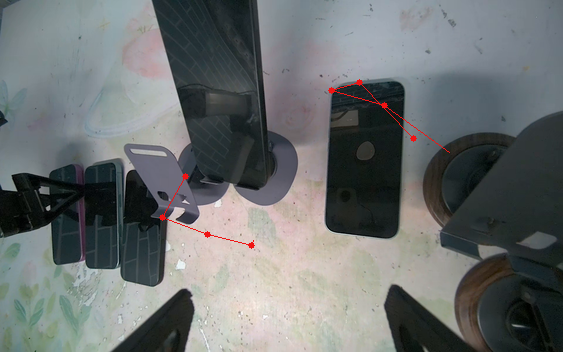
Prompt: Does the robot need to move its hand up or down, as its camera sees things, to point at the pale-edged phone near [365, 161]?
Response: up

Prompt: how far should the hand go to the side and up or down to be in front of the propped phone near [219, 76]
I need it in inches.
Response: left by 1.7 inches / up by 3.5 inches

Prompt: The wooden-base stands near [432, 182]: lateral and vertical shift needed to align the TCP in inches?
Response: right by 5.5 inches / up by 0.2 inches

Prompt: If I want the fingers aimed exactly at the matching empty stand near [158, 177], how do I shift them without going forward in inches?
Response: left by 5.0 inches / up by 0.1 inches

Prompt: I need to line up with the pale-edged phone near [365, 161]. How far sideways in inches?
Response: right by 3.3 inches

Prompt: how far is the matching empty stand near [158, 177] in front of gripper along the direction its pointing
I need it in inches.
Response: 4.9 inches

